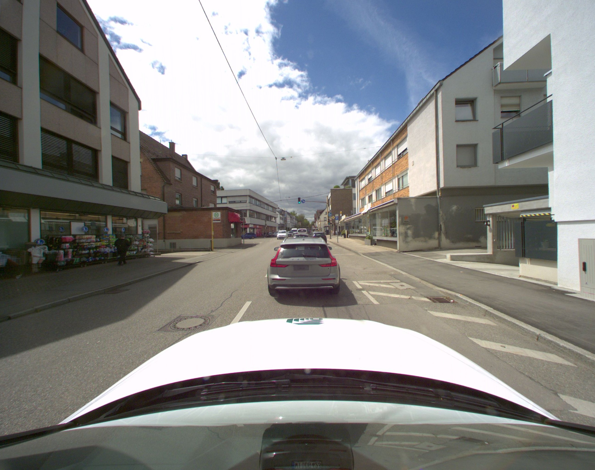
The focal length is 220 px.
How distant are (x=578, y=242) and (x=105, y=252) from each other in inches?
687

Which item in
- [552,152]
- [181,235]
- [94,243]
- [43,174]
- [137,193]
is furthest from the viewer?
[181,235]

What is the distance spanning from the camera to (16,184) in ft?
25.0

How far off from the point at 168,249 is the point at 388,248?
2173 centimetres

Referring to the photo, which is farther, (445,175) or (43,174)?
(445,175)

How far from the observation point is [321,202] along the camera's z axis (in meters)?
35.1

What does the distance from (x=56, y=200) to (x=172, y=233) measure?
15.3m

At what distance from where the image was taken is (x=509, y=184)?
1357 centimetres

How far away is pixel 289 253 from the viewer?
5.62m

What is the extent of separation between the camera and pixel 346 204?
52.0 m

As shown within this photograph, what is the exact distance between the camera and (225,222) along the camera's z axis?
23.4m

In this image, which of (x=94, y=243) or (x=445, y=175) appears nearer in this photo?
(x=94, y=243)

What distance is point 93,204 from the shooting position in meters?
10.4

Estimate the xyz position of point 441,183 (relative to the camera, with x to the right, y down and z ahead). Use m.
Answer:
(8.63, -3.02, 13.72)

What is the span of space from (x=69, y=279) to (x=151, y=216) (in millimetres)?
7232

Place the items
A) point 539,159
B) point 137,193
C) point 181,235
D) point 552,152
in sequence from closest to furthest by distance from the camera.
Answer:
1. point 552,152
2. point 539,159
3. point 137,193
4. point 181,235

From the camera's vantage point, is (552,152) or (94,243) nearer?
(552,152)

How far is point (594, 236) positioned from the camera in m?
4.73

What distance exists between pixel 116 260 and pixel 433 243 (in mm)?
18791

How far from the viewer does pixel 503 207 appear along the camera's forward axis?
9.39 metres

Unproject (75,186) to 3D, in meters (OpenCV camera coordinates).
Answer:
(-9.70, -2.02, 9.54)

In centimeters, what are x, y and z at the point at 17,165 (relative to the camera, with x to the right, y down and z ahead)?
(-997, -236, 781)

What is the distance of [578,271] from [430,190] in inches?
439
